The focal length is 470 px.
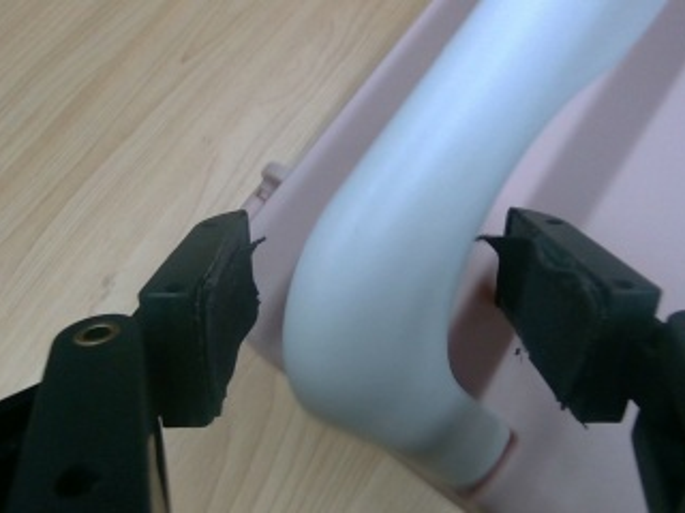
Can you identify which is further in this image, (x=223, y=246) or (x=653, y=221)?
(x=653, y=221)

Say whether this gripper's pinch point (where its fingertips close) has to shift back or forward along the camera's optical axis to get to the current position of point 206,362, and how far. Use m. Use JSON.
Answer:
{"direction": "back", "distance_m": 0.029}

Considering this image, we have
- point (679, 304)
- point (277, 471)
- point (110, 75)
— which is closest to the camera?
point (679, 304)

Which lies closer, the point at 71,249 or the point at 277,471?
the point at 277,471

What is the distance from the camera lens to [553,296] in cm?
8.8

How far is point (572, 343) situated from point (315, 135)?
0.235 meters

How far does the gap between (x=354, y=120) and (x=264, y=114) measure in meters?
0.156

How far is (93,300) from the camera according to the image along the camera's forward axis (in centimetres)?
26.6

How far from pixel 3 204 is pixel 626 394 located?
0.330 metres

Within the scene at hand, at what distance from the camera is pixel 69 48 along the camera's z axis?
0.310 m

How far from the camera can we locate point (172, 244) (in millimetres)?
273

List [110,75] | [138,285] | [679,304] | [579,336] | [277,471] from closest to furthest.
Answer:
[579,336]
[679,304]
[277,471]
[138,285]
[110,75]

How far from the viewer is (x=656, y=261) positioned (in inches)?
6.21

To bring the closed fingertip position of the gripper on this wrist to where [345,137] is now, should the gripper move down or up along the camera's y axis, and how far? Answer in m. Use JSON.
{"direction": "up", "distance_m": 0.035}

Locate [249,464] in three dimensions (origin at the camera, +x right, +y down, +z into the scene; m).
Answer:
(-0.049, 0.110, 0.244)

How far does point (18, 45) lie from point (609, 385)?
0.388 m

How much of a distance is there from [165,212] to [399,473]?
0.198 metres

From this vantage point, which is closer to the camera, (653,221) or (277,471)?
(653,221)

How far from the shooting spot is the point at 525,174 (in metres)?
0.165

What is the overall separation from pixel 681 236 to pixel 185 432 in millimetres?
243

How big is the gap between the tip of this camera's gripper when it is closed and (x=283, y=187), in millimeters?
49

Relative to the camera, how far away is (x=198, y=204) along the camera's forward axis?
279 millimetres

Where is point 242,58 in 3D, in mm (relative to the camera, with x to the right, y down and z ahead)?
(-65, -130, 305)

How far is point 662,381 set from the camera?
0.224 ft

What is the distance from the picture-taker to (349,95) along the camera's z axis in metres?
0.297

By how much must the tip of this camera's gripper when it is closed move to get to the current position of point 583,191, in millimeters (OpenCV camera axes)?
(80, -19, 56)

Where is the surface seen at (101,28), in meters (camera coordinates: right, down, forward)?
(-0.163, -0.154, 0.313)
